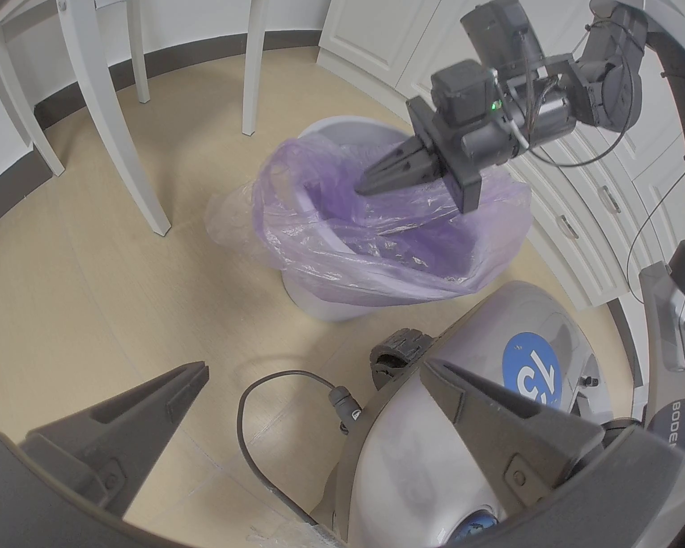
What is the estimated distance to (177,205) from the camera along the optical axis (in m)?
0.359

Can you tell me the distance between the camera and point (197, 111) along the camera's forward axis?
459 millimetres

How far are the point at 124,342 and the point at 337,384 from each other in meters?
0.343

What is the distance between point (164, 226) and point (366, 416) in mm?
401

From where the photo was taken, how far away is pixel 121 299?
26.9 cm

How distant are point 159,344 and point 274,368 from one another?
0.594ft

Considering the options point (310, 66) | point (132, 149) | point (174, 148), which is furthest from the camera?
point (310, 66)

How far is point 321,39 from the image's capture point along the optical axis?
0.666m

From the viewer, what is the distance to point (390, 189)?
0.195 metres

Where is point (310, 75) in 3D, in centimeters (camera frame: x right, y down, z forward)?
(-10.2, -78.1, 71.5)

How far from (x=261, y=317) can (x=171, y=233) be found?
8.80 inches

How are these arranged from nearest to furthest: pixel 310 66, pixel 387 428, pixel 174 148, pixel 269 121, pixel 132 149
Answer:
pixel 387 428
pixel 132 149
pixel 174 148
pixel 269 121
pixel 310 66

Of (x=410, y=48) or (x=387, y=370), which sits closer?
(x=387, y=370)

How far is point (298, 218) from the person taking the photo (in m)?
0.162

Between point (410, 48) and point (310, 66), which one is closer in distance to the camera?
point (410, 48)

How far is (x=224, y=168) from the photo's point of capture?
426 mm

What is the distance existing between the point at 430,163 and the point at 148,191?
35.0 cm

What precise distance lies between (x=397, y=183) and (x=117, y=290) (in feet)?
1.421

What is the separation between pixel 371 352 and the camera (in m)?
0.363

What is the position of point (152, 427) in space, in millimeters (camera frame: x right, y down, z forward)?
(-56, 50, 50)

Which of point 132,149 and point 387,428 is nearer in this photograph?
point 387,428

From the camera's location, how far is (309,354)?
36.1cm

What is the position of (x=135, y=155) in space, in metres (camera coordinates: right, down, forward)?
(-0.245, -0.139, 0.187)
